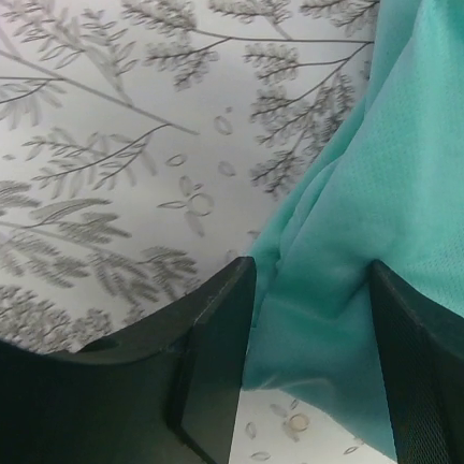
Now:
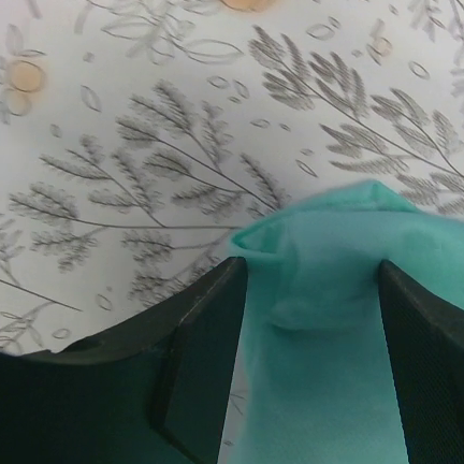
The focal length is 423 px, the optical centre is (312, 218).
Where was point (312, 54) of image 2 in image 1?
out of view
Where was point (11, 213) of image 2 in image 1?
[123, 21]
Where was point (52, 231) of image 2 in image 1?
[168, 43]
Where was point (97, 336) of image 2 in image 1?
on the gripper
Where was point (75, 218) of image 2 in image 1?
[194, 28]
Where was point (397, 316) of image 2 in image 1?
on the gripper
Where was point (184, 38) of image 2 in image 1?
out of view
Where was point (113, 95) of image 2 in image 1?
out of view
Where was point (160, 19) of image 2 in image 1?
out of view
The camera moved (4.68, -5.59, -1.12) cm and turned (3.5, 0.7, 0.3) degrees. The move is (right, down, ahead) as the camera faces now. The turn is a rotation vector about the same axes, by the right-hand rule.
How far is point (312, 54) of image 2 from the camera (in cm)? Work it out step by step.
Same point in image 1: out of view, so can't triangulate
Depth by eye ≈ 15.6 cm
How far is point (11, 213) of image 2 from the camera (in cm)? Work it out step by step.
Same point in image 1: (123, 21)
Lens distortion: too large to triangulate
Depth by eye ≈ 15.6 cm
